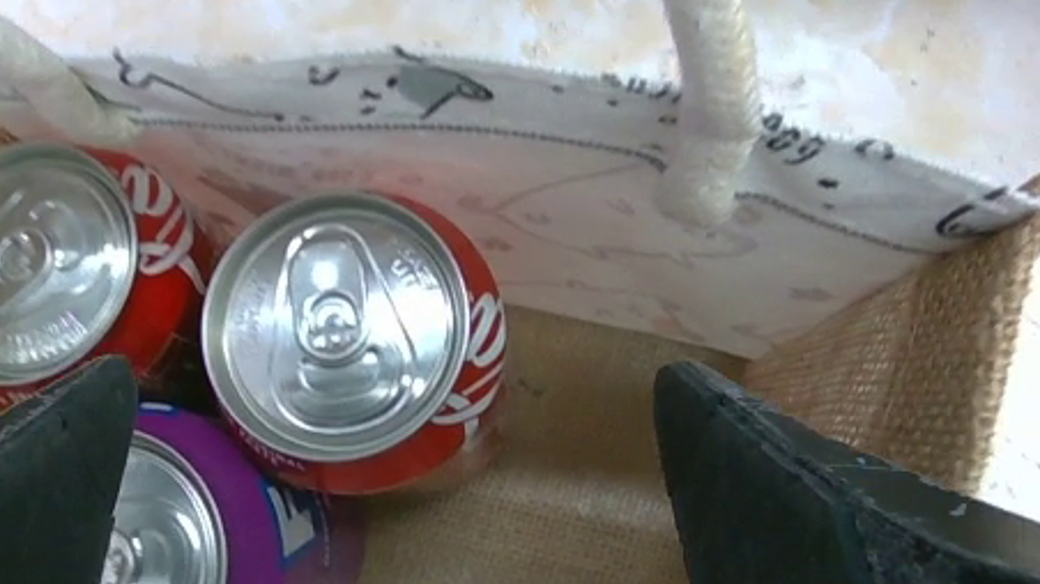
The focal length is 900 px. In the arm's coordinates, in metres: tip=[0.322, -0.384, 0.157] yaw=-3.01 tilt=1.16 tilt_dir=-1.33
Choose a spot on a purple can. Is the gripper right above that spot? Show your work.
Purple can: at (231, 566)
Spot straight below the gripper: (426, 404)
Offset right in the image ≈ -0.039 m
Offset up in the image ≈ -0.031 m
Image right, in the arm's axes = (cos(yaw), sin(yaw)) = (cos(-3.01), sin(-3.01)) = (-0.991, -0.131)
Image up, in the arm's axes = (-sin(yaw), cos(yaw)) = (0.131, -0.991)
Move = offset right * image right + offset up * image up = -0.039 * (-0.991, -0.131) + (-0.031) * (0.131, -0.991) = (0.035, 0.036) m
Target = tip + move = (0.322, -0.384) + (0.035, 0.036) = (0.357, -0.348) m
Distance to move = sqrt(0.035^2 + 0.036^2) = 0.050 m
Lined up (within 0.02 m)? 0.050 >= 0.02, so no
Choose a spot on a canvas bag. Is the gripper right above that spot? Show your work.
Canvas bag: at (866, 304)
Spot straight below the gripper: (426, 404)
Offset right in the image ≈ 0.083 m
Offset up in the image ≈ 0.018 m
Image right, in the arm's axes = (cos(yaw), sin(yaw)) = (cos(-3.01), sin(-3.01)) = (-0.991, -0.131)
Image up, in the arm's axes = (-sin(yaw), cos(yaw)) = (0.131, -0.991)
Move = offset right * image right + offset up * image up = 0.083 * (-0.991, -0.131) + 0.018 * (0.131, -0.991) = (-0.080, -0.029) m
Target = tip + move = (0.322, -0.384) + (-0.080, -0.029) = (0.242, -0.413) m
Distance to move = sqrt((-0.080)^2 + (-0.029)^2) = 0.085 m
Lined up (within 0.02 m)? 0.085 >= 0.02, so no
